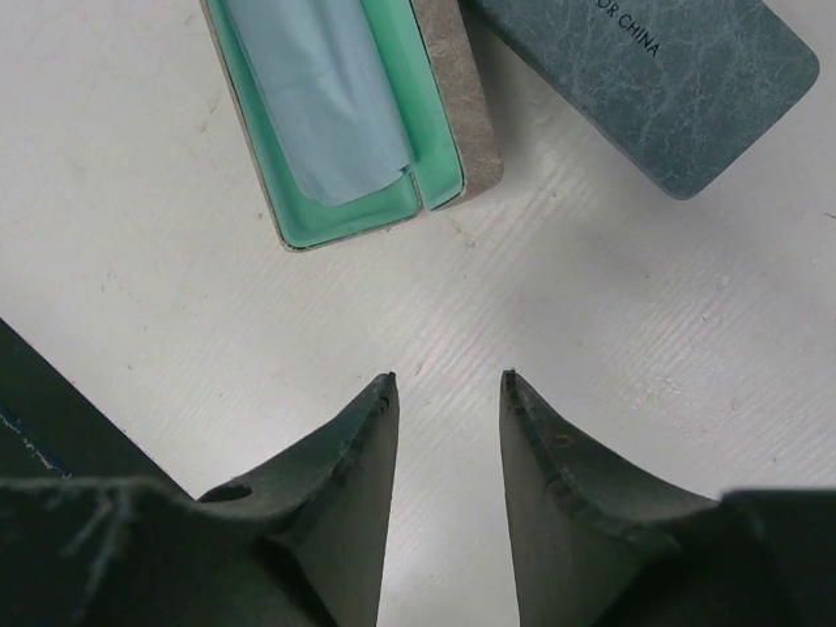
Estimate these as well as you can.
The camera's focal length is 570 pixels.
Fingertips to the light blue cloth at (321, 92), what's the distance? In centimetres, please. Leave out the unit.
17.4
How far ahead along the tool axis is the closed blue-grey case at (656, 67) from the TCP? In centimetres, please. Leave out the unit.
11.9
Give me the side offset to the beige case at (463, 106), measured from the fingertips. In centimetres, please.
right: 0.5
Horizontally speaking, is the closed blue-grey case at (656, 67) right of the tool tip?
yes
